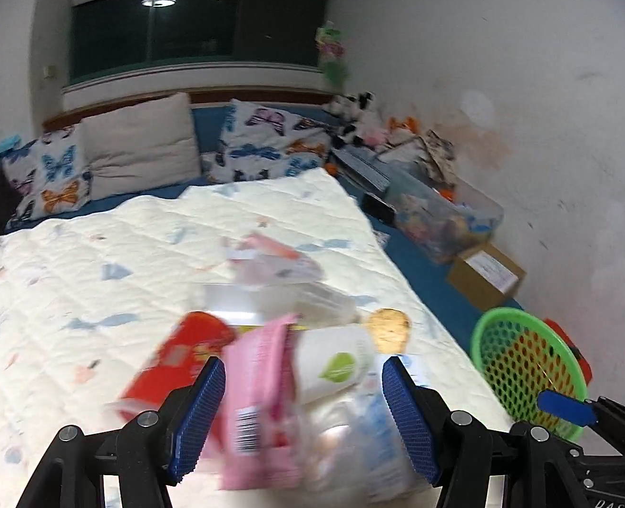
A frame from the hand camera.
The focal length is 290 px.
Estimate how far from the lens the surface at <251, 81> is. 190.5 centimeters
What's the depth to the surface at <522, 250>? 88.3 centimeters
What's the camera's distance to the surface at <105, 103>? 143.0 centimeters
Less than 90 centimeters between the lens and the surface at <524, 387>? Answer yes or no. yes
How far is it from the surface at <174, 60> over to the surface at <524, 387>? 259.0 centimeters
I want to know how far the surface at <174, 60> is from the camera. 168.1 centimeters
